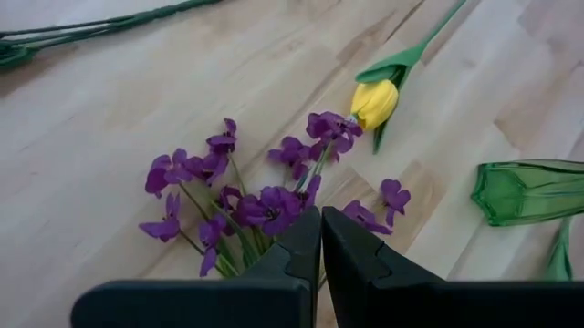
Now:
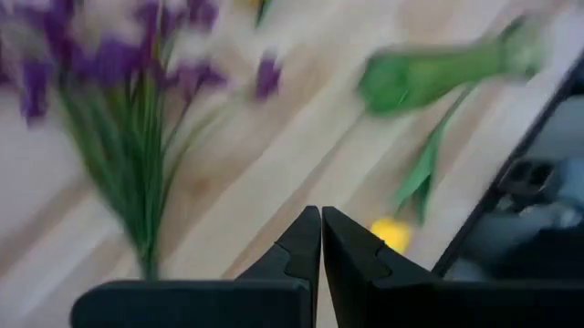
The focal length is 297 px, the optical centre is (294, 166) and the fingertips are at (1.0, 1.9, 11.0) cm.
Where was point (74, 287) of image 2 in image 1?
out of view
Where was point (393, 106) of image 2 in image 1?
[510, 214]
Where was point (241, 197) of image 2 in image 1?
out of view
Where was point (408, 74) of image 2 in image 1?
[520, 183]
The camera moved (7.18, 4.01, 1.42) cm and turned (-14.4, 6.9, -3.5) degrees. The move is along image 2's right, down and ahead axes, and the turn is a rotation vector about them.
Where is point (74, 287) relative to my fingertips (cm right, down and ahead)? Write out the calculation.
Match in image 1: out of view, so can't triangulate
Estimated depth ≈ 20.5 cm
Right of the camera ≈ -15.4 cm
Down from the camera ≈ 8.5 cm
From the fingertips = (right, down, depth) - fingertips = (-15.4, 8.5, 20.5) - (1.0, 1.9, 11.0) = (-16.4, 6.6, 9.5) cm
If I closed now, would that point be between the fingertips? no
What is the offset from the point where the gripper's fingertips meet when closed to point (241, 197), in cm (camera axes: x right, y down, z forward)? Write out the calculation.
Match in image 1: out of view, so can't triangulate
Estimated depth ≈ 24.3 cm
Right of the camera = (x - centre x) * depth / focal length = (241 - 294) * 24.3 / 297 = -4.3 cm
Down from the camera = (y - centre y) * depth / focal length = (197 - 166) * 24.3 / 297 = 2.5 cm
From the fingertips = (right, down, depth) - fingertips = (-4.3, 2.5, 24.3) - (1.0, 1.9, 11.0) = (-5.3, 0.6, 13.3) cm
If I closed now, would that point be between the fingertips? no
